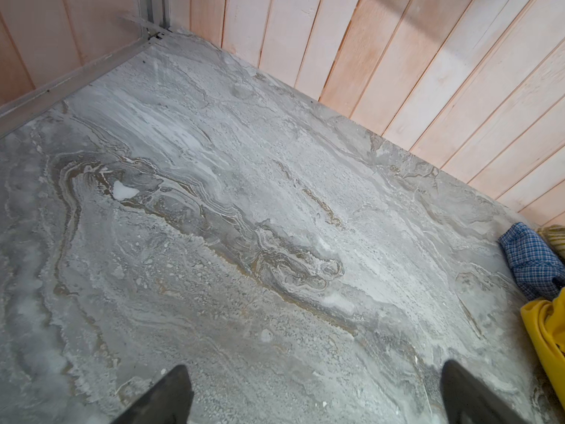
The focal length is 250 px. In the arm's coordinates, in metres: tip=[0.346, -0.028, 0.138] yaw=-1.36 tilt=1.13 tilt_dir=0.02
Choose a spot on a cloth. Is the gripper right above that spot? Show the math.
Cloth: pixel (541, 274)
Going straight down, the gripper lands at: (251, 404)
Error right in the picture ≈ 0.384 m
Error up in the picture ≈ 0.148 m
Picture right, in the arm's axes = (cos(yaw), sin(yaw)) = (cos(-1.36), sin(-1.36)) = (0.209, -0.978)
Picture up, in the arm's axes = (-sin(yaw), cos(yaw)) = (0.978, 0.209)
Move = error right × picture right + error up × picture up = 0.384 × (0.209, -0.978) + 0.148 × (0.978, 0.209) = (0.225, -0.345) m
Target = tip + move = (0.346, -0.028) + (0.225, -0.345) = (0.571, -0.373) m
Length of the move = √(0.225² + (-0.345)²) = 0.412 m
Lined up (within 0.02 m)? 0.412 ≥ 0.02, so no
